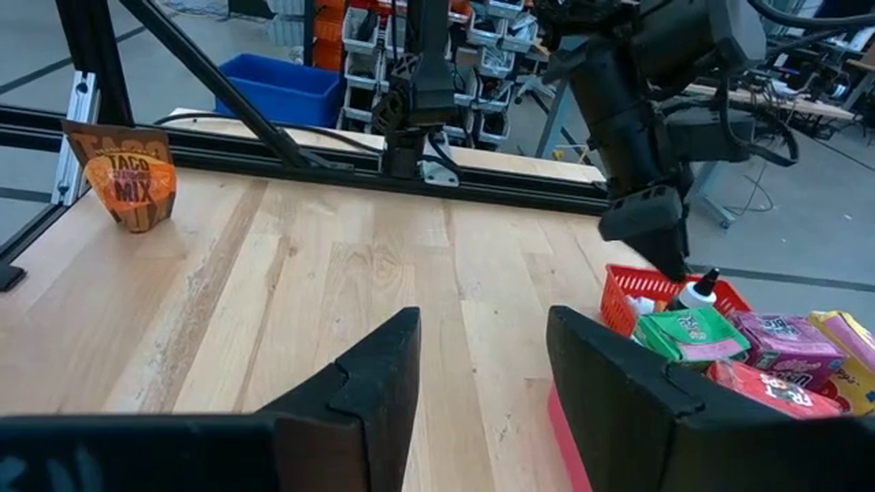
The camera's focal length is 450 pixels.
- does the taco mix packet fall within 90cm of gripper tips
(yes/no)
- yes
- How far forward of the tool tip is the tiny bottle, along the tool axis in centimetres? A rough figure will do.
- 26cm
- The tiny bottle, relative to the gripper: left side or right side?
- right
